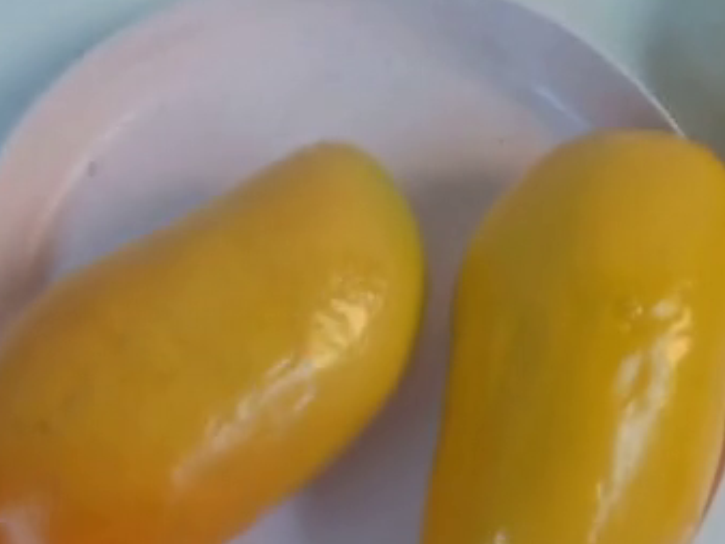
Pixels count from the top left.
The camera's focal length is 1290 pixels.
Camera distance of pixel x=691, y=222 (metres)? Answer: 0.267
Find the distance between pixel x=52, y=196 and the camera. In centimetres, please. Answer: 33.1
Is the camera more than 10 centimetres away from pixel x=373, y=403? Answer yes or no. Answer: yes
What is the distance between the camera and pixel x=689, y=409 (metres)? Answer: 0.257
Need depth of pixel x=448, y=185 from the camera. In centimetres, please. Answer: 33.4
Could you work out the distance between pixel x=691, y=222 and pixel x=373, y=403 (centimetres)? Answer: 7.9
